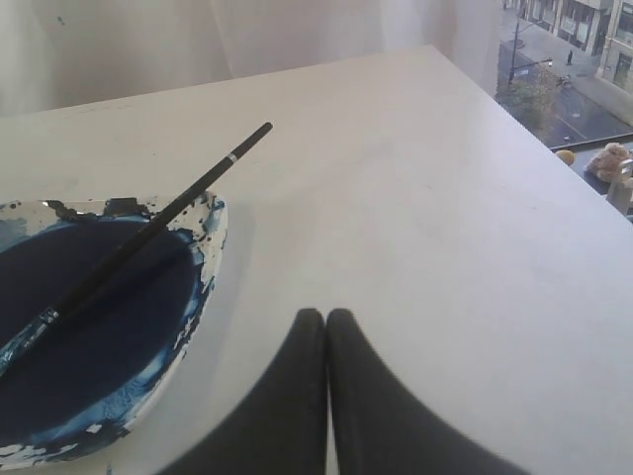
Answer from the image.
Q1. Taking depth into account, what's the distance between the brush @ (x=149, y=234) and the dish @ (x=209, y=248)? (Unit: metres) Reply in plain English.
A1. Measured in 3D, the distance from the brush @ (x=149, y=234) to the dish @ (x=209, y=248) is 0.051 m.

Q2. depth from camera for the brush @ (x=149, y=234)
(Unit: metres) Reply in plain English.
A2. From the viewpoint of this photo, the brush @ (x=149, y=234) is 0.389 m away.

Q3. Next, the distance between the spot at pixel (x=367, y=203) and the spot at pixel (x=285, y=322). (Unit: metres) Reply in plain English.
A3. The actual distance between the spot at pixel (x=367, y=203) and the spot at pixel (x=285, y=322) is close to 0.141 m.

